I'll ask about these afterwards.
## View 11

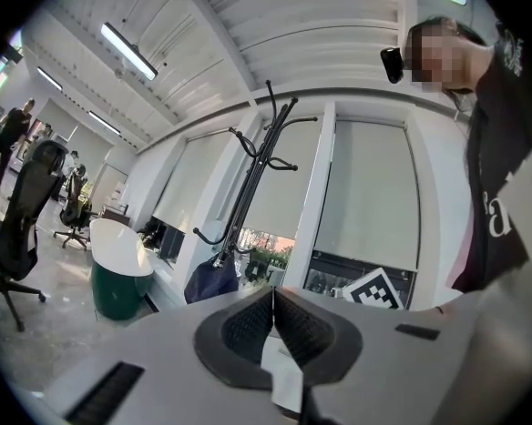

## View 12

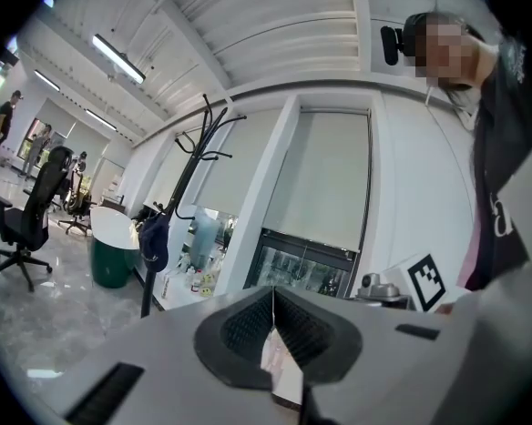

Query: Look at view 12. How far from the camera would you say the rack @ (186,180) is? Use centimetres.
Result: 66.9 cm.
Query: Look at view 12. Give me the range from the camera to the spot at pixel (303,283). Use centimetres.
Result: I'd estimate 98.0 cm.
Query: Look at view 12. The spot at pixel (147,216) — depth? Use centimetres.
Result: About 213.0 cm from the camera.
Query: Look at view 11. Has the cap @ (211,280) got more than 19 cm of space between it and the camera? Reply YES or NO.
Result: YES
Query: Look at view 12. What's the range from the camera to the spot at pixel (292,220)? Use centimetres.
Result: 107.2 cm.
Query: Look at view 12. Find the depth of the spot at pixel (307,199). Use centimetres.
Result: 108.3 cm from the camera.
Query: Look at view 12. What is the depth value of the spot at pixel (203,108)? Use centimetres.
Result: Its depth is about 210.2 cm.
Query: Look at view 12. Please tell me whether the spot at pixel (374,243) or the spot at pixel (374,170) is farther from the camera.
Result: The farther one is the spot at pixel (374,170).
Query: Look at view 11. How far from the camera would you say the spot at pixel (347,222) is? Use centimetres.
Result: The spot at pixel (347,222) sits about 91.1 cm away.
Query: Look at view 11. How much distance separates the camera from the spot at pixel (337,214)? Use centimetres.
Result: Roughly 95.9 cm from the viewpoint.
